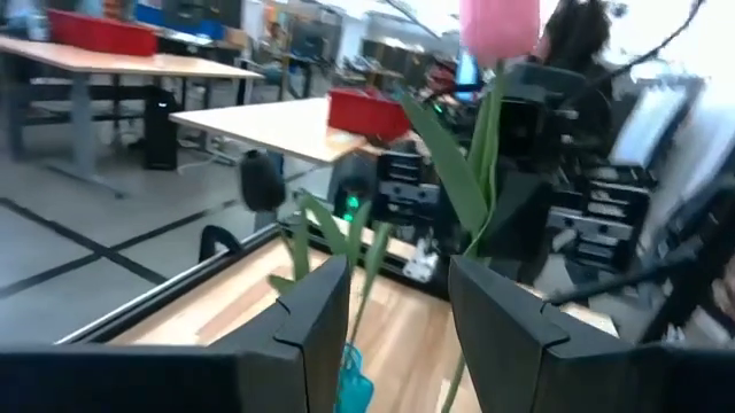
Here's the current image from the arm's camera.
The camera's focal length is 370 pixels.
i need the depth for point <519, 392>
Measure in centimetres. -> 6.7
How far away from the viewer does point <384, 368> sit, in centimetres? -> 53.5
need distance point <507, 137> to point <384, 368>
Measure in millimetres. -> 397
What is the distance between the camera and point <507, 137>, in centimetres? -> 26.7
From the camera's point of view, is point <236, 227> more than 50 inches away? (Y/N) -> Y
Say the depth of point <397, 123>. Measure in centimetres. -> 199.0
